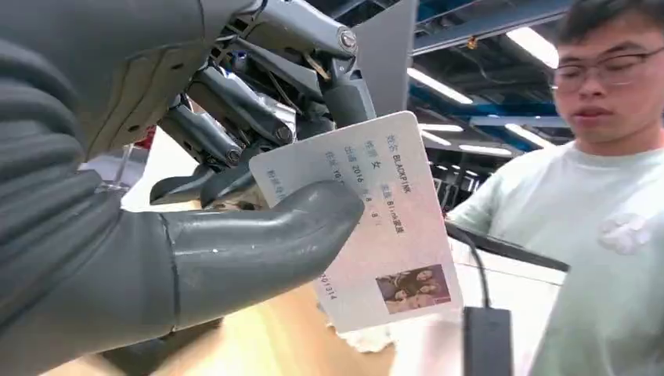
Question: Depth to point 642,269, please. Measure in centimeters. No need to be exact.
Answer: 50 cm

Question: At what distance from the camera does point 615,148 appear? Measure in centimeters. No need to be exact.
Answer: 59 cm

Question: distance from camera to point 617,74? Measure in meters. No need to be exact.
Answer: 0.52 m

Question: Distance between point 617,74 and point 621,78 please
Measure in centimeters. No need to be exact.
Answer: 1 cm

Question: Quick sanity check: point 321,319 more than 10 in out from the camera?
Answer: Yes

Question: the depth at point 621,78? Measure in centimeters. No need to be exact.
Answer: 52 cm

